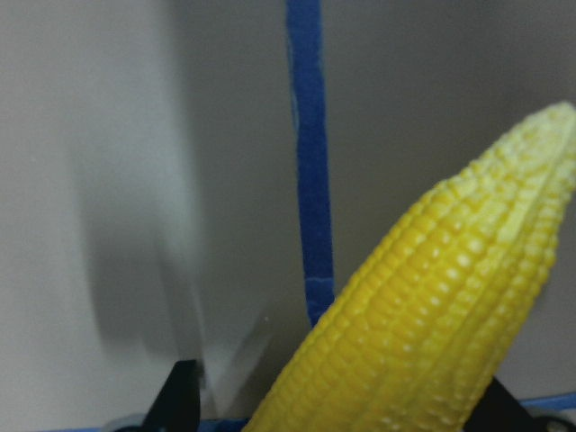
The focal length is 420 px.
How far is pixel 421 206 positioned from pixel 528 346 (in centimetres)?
8.3

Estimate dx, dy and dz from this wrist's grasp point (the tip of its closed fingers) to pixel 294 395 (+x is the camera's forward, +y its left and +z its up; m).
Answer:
(-0.046, 0.011, 0.009)

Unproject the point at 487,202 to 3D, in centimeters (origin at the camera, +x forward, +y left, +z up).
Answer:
(10.1, -4.8, 0.4)

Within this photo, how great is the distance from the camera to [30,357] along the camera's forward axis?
14.9 cm

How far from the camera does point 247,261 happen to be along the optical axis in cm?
14.0

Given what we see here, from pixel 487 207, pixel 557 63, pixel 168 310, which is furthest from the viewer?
pixel 168 310

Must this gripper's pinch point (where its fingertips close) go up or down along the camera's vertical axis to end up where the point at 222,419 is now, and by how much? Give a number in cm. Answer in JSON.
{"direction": "down", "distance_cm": 1.9}

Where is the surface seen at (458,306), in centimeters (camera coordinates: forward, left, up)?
(9.8, -4.0, -2.1)

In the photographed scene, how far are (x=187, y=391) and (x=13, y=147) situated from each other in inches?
3.63

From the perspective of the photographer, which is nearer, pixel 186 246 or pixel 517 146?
pixel 517 146

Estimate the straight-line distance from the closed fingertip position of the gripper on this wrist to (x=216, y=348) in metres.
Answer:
0.042

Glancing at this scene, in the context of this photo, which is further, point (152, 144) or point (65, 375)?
point (65, 375)

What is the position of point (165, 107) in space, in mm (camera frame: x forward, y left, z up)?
(124, 37, 33)

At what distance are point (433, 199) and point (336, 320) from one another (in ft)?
0.137

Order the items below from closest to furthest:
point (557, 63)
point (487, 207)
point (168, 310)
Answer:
point (487, 207), point (557, 63), point (168, 310)

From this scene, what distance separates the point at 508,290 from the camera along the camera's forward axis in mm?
100

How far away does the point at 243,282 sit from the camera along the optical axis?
14.2 centimetres

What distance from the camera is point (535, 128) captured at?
10.6 cm

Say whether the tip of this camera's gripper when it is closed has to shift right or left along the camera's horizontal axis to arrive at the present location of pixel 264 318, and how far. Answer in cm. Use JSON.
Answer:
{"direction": "left", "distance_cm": 2.2}

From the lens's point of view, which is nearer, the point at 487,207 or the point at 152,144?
the point at 487,207

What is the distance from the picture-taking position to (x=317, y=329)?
12.1 cm

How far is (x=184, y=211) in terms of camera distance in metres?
0.134

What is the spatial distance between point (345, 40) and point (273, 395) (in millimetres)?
105

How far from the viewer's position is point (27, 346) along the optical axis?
0.148m

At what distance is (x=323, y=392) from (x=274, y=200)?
59 mm

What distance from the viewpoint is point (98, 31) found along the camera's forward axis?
0.385 ft

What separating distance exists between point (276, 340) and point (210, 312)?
0.085ft
